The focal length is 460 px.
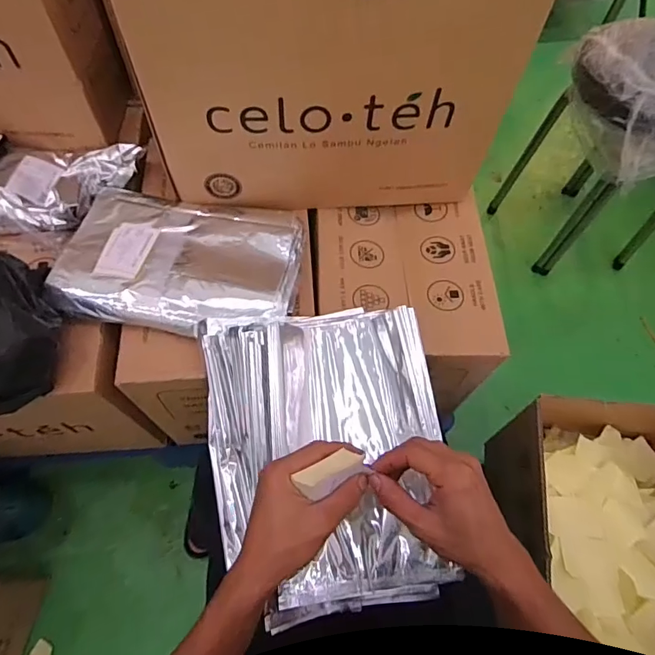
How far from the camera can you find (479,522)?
1.198 feet

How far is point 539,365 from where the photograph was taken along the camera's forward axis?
1.305 m

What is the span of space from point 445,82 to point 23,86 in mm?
590

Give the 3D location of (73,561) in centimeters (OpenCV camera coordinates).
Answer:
(-51.5, 47.5, 92.8)

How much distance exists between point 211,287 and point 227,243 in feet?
0.267

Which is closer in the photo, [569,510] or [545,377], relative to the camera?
[569,510]

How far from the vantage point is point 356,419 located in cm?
52.8

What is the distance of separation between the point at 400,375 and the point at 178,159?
42.2cm

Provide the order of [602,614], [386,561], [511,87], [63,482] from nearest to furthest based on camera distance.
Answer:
[386,561] < [511,87] < [602,614] < [63,482]

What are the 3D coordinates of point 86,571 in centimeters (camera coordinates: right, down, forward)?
(-48.4, 49.0, 91.9)

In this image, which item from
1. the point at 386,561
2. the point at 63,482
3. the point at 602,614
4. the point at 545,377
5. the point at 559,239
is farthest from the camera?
the point at 545,377

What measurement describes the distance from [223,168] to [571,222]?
88.6 cm

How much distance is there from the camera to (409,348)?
552mm

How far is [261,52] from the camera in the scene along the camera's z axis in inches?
20.00

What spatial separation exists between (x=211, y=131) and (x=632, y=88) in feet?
2.563

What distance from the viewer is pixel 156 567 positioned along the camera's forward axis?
3.053 feet

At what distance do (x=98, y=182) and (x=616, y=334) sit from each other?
131.3cm

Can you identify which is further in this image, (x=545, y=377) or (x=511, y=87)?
(x=545, y=377)

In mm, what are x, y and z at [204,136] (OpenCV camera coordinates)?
(-160, -248, 595)

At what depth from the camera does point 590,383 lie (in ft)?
4.147

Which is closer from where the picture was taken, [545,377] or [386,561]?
[386,561]

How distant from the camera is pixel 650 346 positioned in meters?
1.235

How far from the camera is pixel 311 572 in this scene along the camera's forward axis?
48.5cm
